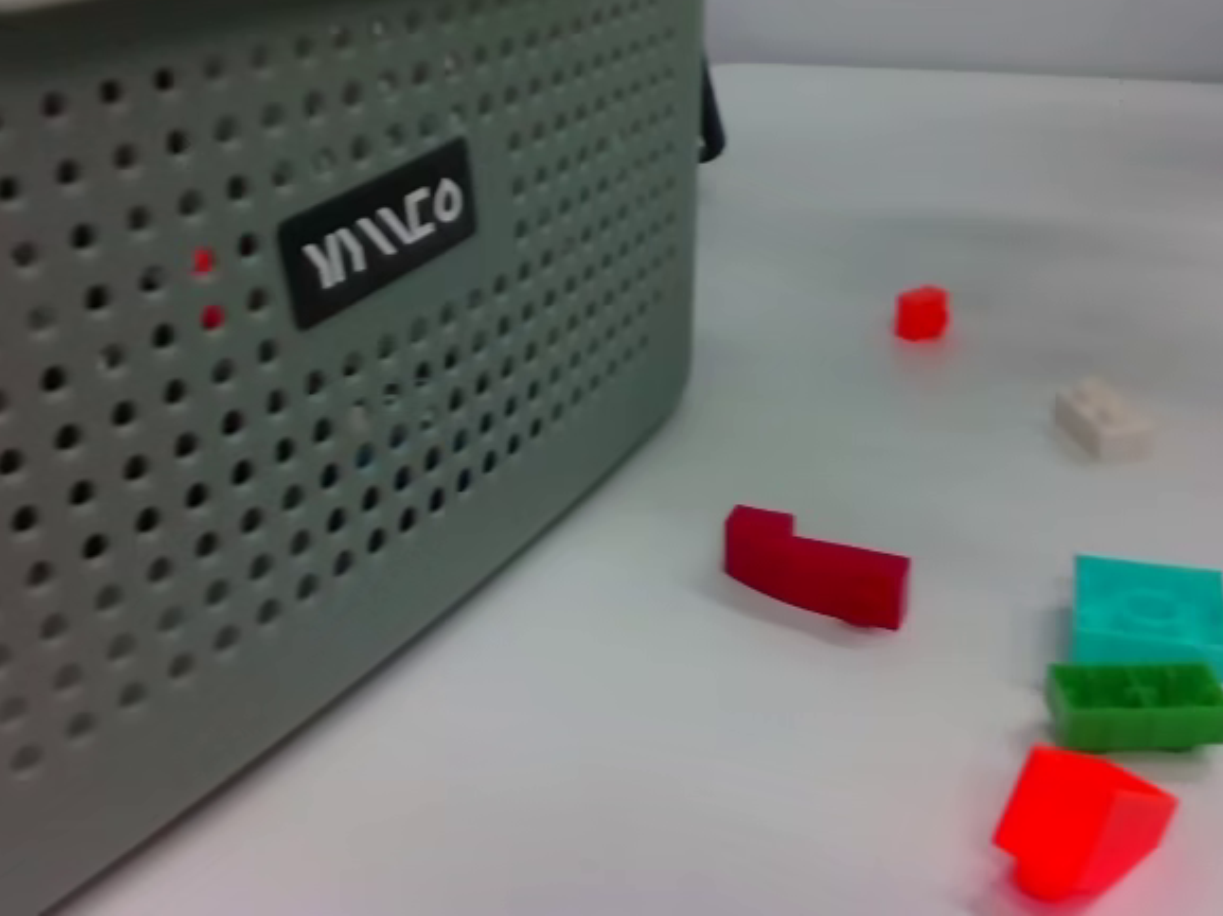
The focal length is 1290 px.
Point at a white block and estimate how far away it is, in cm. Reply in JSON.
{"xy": [1105, 416], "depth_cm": 37.7}
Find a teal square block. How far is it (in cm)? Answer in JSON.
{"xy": [1151, 613], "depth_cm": 28.7}
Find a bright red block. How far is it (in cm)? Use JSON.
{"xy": [1082, 821], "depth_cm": 22.3}
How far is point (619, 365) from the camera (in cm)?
35.8
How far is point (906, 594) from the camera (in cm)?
30.7
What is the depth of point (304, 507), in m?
0.256
